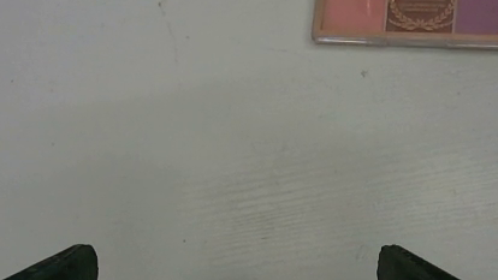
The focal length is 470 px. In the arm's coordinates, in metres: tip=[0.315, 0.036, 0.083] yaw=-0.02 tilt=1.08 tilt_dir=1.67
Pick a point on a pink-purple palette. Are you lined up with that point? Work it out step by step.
Pink-purple palette: at (425, 0)
Spot straight below the gripper: (281, 268)
Gap right in the image: about 0.075 m
Gap up in the image: about 0.131 m
Image right, in the arm's axes = (cos(yaw), sin(yaw)) = (cos(-0.02), sin(-0.02)) = (1.000, -0.020)
Image up, in the arm's axes = (-sin(yaw), cos(yaw)) = (0.020, 1.000)
Move = gap right * image right + gap up * image up = 0.075 * (1.000, -0.020) + 0.131 * (0.020, 1.000) = (0.078, 0.130) m
Target = tip + move = (0.315, 0.036) + (0.078, 0.130) = (0.393, 0.166) m
Length of the move = sqrt(0.078^2 + 0.130^2) = 0.152 m
Lined up (within 0.02 m)? 0.152 >= 0.02, so no
